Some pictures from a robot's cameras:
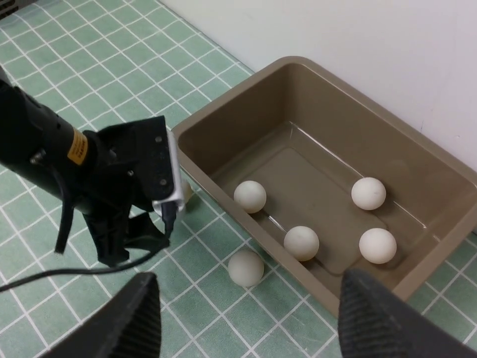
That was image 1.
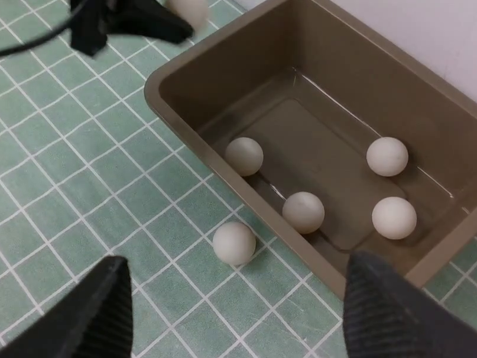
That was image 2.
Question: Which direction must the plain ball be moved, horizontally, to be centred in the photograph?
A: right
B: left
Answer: B: left

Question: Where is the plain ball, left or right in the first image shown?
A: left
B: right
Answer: B: right

